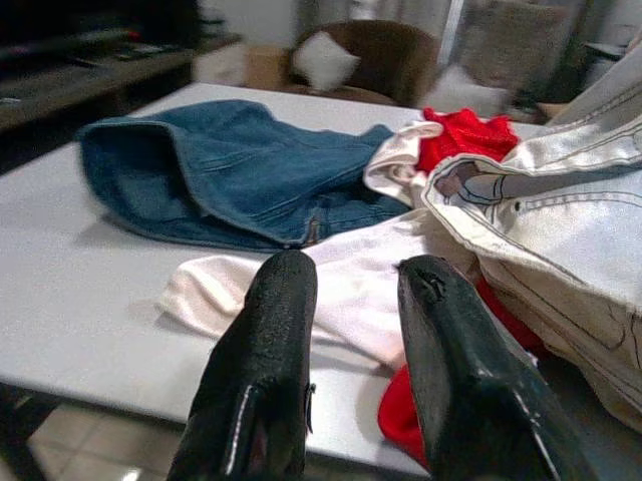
What's the distance from my viewpoint to point (408, 184) in inches? Answer: about 16.1 inches
What distance is there between point (249, 222) and point (87, 249) in inches? Answer: about 5.6 inches
Which of point (333, 139) and point (249, 222) is at the greater distance from the camera? Answer: point (333, 139)
Camera distance of point (273, 280) in inches? Answer: about 3.1 inches
What distance separates point (594, 341) from the camera in inches? Answer: about 8.2 inches
